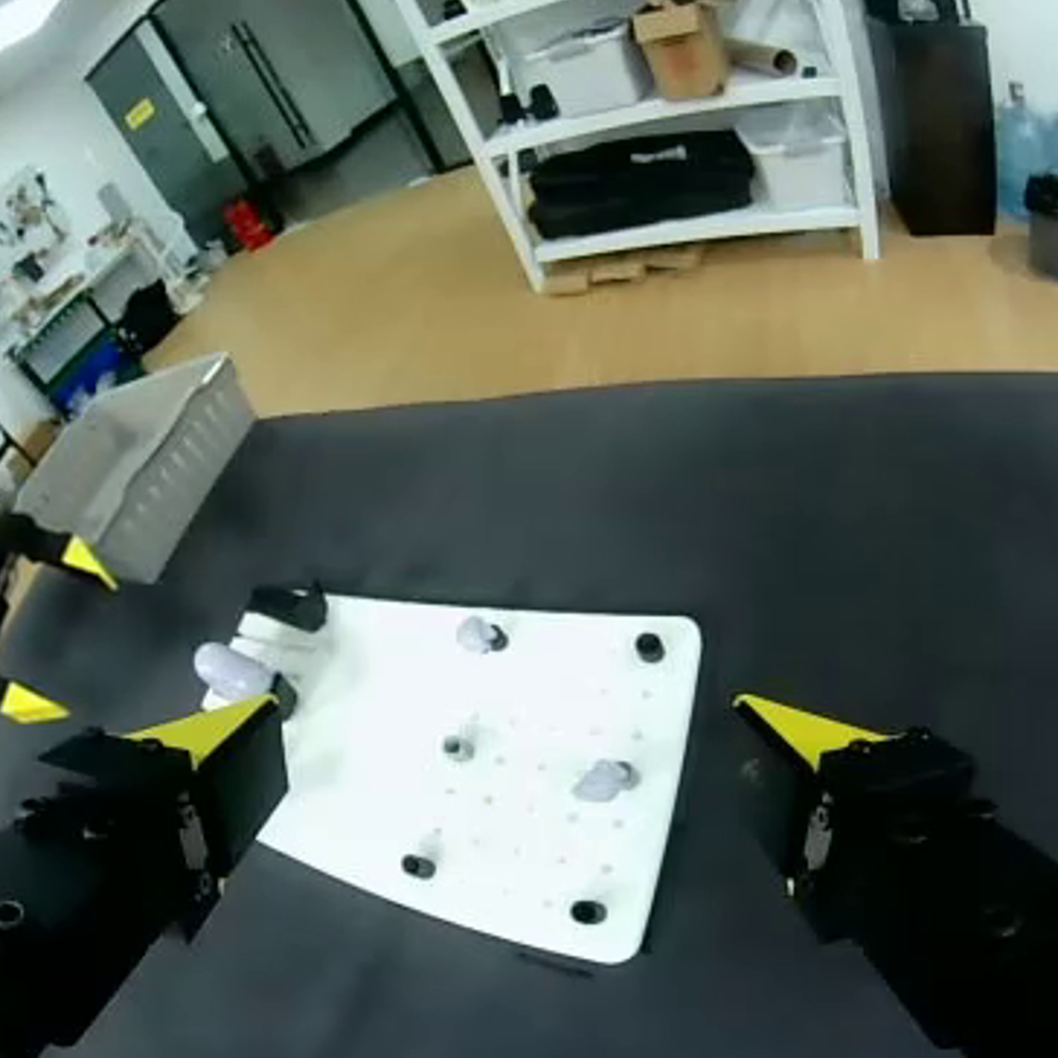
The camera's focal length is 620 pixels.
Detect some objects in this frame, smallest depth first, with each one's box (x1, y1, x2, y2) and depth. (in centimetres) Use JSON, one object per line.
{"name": "white rectangular board", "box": [233, 596, 700, 965], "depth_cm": 25.8}
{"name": "white plastic storage bin", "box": [17, 355, 253, 581], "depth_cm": 45.9}
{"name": "black cabinet", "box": [866, 17, 997, 235], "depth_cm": 116.9}
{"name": "white plastic storage bin", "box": [529, 17, 651, 116], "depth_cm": 139.7}
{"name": "white plastic storage bin", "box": [735, 105, 852, 209], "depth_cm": 146.8}
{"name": "black bag", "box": [529, 128, 753, 238], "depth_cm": 173.8}
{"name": "black bag", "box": [116, 282, 177, 358], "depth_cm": 367.4}

